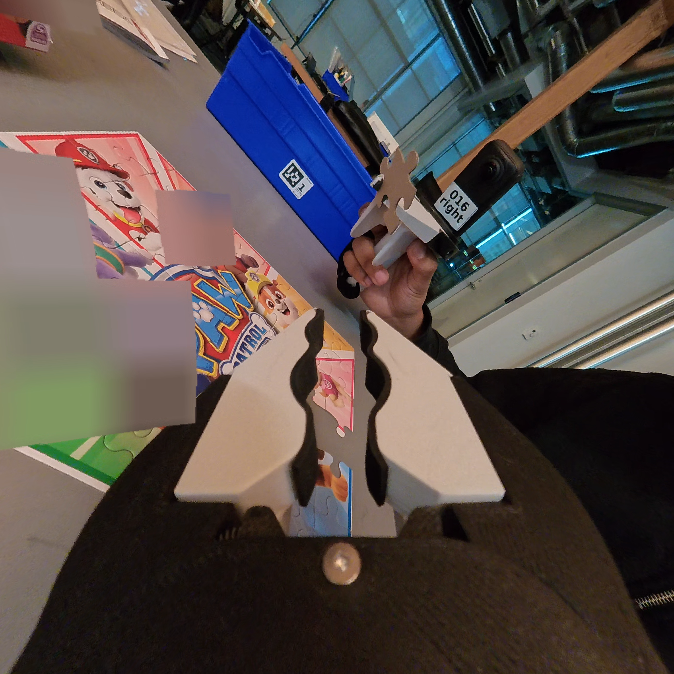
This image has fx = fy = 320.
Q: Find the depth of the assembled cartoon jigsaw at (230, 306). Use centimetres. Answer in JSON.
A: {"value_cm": 22.4}
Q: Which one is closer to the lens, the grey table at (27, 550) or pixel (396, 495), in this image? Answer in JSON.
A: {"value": "pixel (396, 495)"}
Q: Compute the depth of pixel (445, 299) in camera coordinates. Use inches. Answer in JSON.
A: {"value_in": 160.1}
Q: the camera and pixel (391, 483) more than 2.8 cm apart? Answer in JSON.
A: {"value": true}
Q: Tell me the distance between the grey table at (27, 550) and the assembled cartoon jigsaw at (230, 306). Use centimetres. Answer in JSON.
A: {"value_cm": 15.6}
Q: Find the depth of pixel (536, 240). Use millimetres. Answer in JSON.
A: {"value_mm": 3640}
